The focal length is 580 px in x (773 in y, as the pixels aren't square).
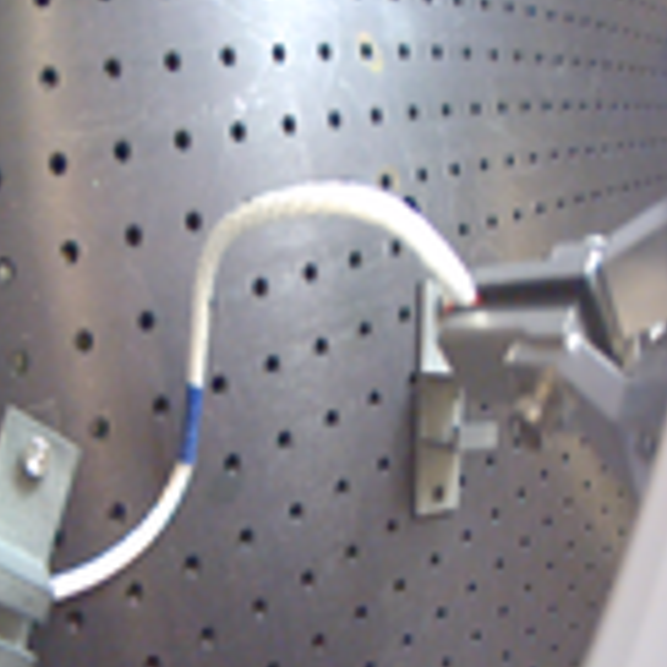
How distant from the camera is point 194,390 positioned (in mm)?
198

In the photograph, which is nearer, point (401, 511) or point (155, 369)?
point (155, 369)

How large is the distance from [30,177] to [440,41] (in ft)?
0.698

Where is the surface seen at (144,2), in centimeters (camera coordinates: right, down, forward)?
(-7.4, -9.7, 20.3)

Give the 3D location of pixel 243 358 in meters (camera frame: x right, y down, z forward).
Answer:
(-0.036, 0.007, 0.228)

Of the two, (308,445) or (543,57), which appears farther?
(543,57)

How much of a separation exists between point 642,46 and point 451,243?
30.3 cm

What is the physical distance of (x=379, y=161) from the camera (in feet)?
0.878

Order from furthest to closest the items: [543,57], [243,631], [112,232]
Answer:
[543,57] > [243,631] > [112,232]

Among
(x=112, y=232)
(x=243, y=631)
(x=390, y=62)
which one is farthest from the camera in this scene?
(x=390, y=62)

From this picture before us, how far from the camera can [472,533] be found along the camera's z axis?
0.303 meters

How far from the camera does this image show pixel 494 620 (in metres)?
0.315

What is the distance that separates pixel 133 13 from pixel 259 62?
5.6 cm

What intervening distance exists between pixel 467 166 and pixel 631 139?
0.695 feet

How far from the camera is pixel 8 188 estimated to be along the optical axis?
0.176m

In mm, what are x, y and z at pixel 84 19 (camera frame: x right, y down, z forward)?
(-93, -88, 190)

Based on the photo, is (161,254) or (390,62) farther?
(390,62)

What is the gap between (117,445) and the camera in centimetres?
19.9

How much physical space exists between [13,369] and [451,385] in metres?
0.192

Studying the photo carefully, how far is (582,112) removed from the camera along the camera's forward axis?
0.371 metres

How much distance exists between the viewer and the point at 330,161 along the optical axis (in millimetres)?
252

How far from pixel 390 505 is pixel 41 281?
173mm

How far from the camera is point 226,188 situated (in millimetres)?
224
